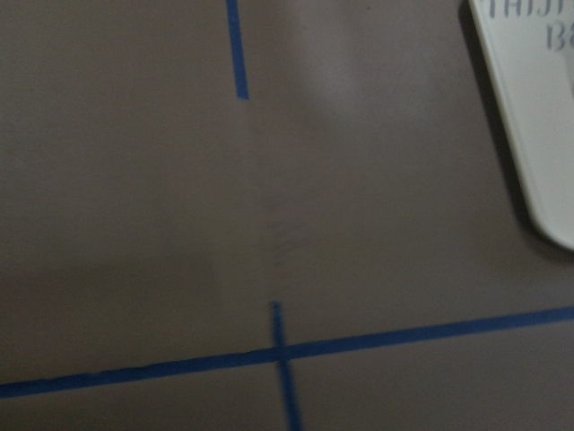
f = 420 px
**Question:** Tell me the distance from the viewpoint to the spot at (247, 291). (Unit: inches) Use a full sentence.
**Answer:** Measured from the camera, the spot at (247, 291) is 12.0 inches away.

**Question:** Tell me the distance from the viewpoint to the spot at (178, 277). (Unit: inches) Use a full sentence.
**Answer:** Measured from the camera, the spot at (178, 277) is 12.0 inches away.

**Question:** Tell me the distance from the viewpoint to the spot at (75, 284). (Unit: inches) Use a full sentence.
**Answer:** Measured from the camera, the spot at (75, 284) is 11.9 inches away.

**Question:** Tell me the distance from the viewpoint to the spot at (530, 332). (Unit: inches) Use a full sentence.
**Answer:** Measured from the camera, the spot at (530, 332) is 12.0 inches away.

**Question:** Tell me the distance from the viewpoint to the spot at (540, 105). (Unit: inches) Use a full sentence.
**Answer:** Measured from the camera, the spot at (540, 105) is 14.0 inches away.

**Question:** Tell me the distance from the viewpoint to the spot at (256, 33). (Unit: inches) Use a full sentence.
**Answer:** Measured from the camera, the spot at (256, 33) is 14.3 inches away.

